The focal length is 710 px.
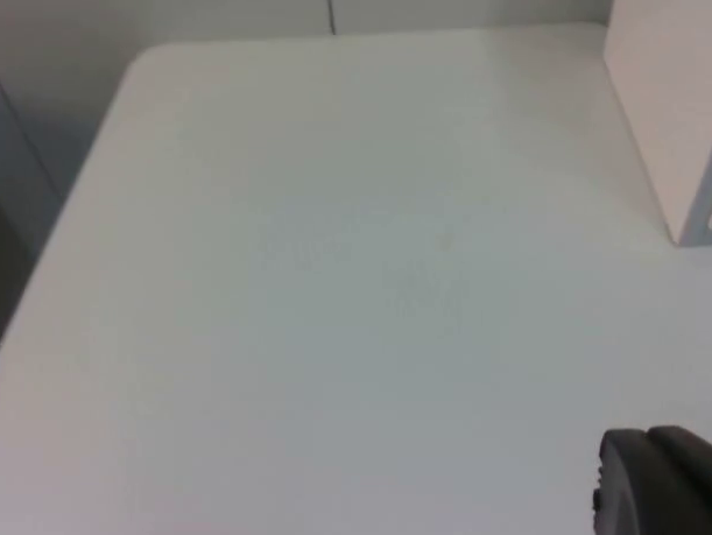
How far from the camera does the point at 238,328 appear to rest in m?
0.513

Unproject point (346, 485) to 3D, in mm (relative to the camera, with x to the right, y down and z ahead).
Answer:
(-6, 130, 424)

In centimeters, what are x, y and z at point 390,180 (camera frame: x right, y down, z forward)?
(3.0, -7.4, 60.8)

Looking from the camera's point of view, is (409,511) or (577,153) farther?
(577,153)

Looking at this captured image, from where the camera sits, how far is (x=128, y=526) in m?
0.417

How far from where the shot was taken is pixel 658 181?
56.1 cm

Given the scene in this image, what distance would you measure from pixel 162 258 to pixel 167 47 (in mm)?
319

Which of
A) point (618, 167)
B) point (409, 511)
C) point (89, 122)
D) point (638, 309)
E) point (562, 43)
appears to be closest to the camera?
point (409, 511)

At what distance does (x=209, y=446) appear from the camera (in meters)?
0.449

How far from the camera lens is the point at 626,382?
0.457 m

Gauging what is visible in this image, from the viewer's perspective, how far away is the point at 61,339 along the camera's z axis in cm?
51.8

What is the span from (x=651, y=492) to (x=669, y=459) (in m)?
0.011

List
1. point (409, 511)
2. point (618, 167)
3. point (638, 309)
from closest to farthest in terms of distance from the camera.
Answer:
point (409, 511) < point (638, 309) < point (618, 167)

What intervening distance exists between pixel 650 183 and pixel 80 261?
45.8 cm

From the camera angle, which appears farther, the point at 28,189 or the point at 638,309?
the point at 28,189

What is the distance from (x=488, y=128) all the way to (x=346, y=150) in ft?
0.423

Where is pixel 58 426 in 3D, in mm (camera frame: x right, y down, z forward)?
(-192, 103, 468)

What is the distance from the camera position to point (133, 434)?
0.459 metres

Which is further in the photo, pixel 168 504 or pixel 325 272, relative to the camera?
pixel 325 272

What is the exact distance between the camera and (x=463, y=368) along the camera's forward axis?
1.553ft

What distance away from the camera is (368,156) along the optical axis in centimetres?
63.2

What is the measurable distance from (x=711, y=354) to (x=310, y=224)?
1.003ft

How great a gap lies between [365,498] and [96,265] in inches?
11.47
